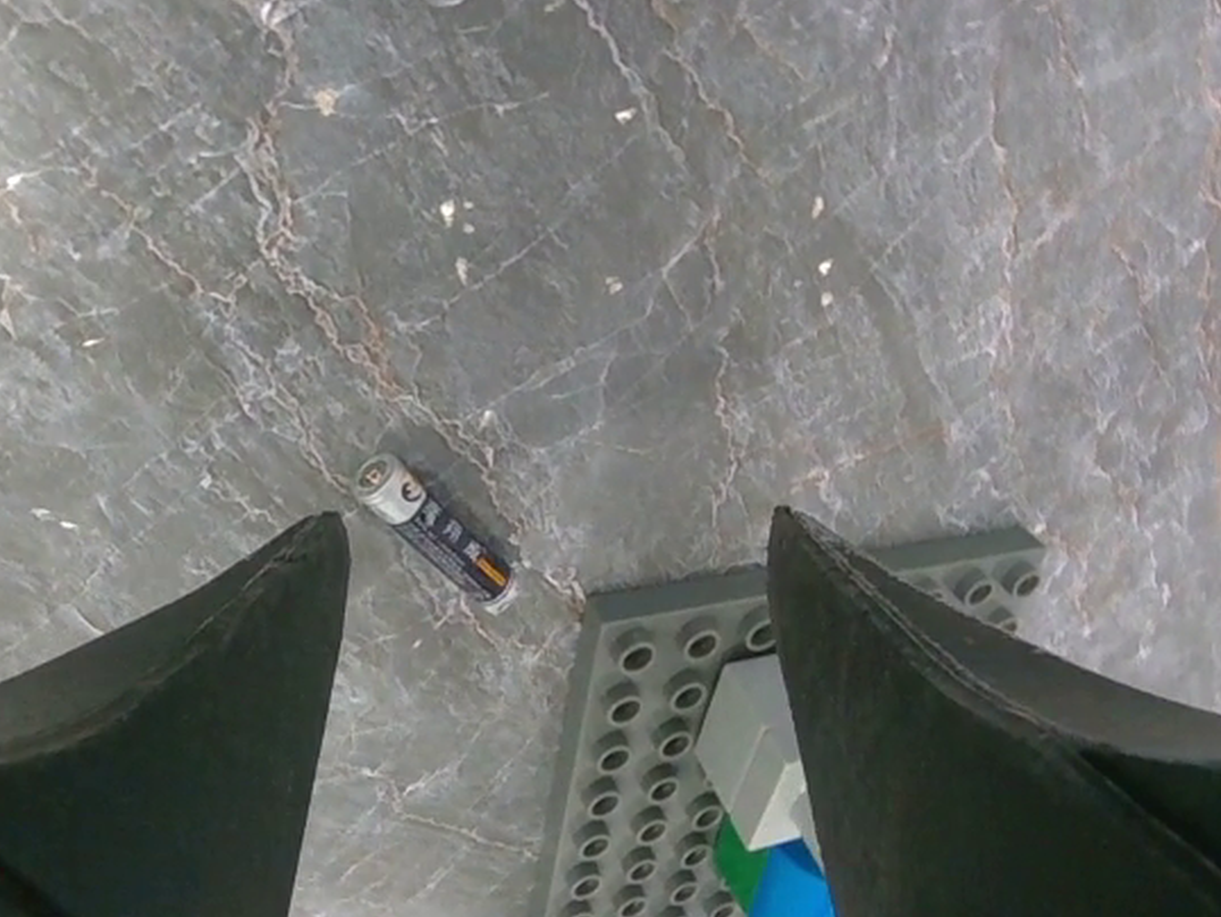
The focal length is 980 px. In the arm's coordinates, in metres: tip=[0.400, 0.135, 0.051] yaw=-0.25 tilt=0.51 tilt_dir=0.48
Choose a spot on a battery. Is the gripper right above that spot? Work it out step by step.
Battery: pixel (389, 491)
Going straight down, the gripper lands at: (473, 408)
Gap right in the image ≈ -0.019 m
Gap up in the image ≈ -0.008 m
Image right, in the arm's axes = (cos(yaw), sin(yaw)) = (cos(-0.25), sin(-0.25)) = (0.969, -0.247)
Image up, in the arm's axes = (-sin(yaw), cos(yaw)) = (0.247, 0.969)
Move = gap right × image right + gap up × image up = -0.019 × (0.969, -0.247) + (-0.008) × (0.247, 0.969) = (-0.020, -0.003) m
New position = tip + move = (0.400, 0.135) + (-0.020, -0.003) = (0.380, 0.132) m
Distance to move = √((-0.020)² + (-0.003)²) = 0.02022 m
Lined up (within 0.02 m)? 0.02022 ≥ 0.02, so no
